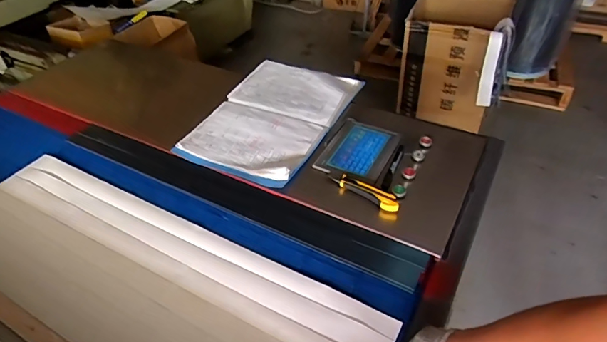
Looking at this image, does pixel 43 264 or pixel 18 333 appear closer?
pixel 18 333

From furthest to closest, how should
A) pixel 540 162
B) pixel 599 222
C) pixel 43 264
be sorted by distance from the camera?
pixel 540 162 > pixel 599 222 > pixel 43 264

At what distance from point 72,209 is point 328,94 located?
2.164 feet

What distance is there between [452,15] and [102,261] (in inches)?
76.32

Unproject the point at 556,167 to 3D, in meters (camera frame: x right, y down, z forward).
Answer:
(1.149, -0.015, 1.860)

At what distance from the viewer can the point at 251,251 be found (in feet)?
2.473

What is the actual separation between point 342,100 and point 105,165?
59.7cm

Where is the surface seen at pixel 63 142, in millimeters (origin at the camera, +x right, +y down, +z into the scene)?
(-594, -70, 1013)

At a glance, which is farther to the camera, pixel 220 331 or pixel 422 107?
pixel 422 107

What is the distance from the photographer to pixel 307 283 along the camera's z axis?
69.9 centimetres

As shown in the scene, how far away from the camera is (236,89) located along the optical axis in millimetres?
1120

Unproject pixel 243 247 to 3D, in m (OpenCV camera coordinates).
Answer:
(-0.112, 0.143, 0.762)

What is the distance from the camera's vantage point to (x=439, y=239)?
75.0 centimetres

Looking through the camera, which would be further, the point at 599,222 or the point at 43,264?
the point at 599,222

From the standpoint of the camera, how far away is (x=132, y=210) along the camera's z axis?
84.4 cm

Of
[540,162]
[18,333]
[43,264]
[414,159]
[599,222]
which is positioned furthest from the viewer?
[540,162]

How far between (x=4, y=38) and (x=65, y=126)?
1242 mm

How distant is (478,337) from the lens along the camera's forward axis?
0.462 meters

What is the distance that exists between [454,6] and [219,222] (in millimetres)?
1735

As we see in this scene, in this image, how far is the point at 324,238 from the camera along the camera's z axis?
0.773m

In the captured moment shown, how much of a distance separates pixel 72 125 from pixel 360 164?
78.2 centimetres

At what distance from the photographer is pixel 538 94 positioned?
2.154 meters

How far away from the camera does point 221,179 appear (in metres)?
0.899
